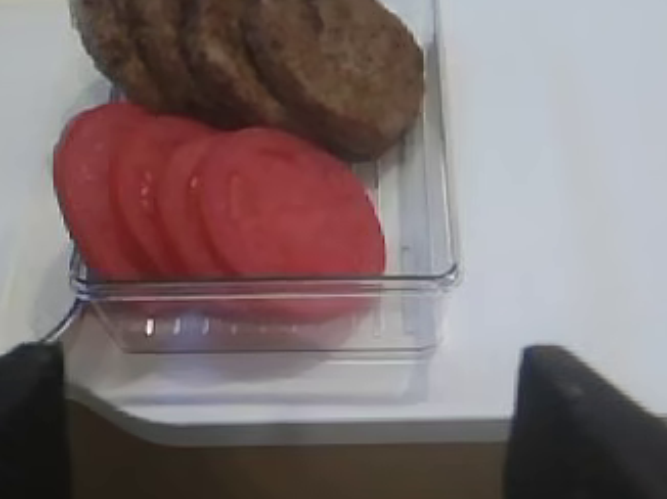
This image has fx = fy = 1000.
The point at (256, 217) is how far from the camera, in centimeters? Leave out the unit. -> 35.9
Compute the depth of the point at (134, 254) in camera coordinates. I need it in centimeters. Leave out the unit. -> 34.4
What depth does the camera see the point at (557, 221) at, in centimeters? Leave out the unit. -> 40.4
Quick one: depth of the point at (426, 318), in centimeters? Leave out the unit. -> 37.3
